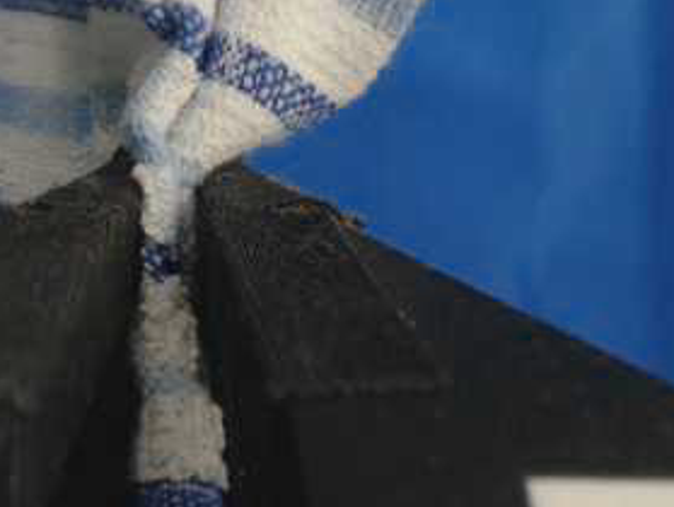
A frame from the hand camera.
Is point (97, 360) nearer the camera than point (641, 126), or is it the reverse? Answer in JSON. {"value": "point (97, 360)"}
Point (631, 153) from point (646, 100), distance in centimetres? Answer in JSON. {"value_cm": 1}
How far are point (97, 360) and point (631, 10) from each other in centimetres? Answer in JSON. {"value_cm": 20}
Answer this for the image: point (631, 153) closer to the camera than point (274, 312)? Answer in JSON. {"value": false}
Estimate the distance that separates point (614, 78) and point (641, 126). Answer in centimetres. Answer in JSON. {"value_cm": 1}
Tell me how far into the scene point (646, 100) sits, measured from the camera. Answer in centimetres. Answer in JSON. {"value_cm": 30}
